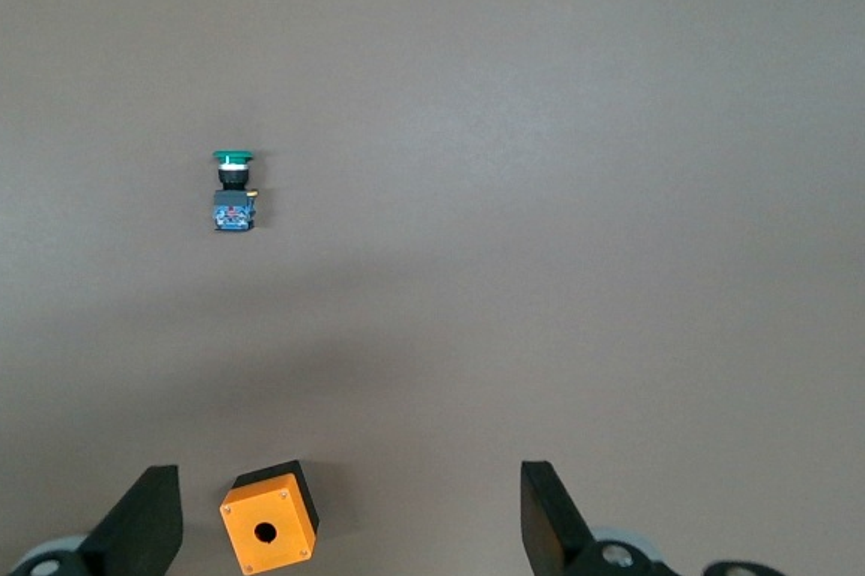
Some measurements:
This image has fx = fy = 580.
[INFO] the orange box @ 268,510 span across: 9 centimetres
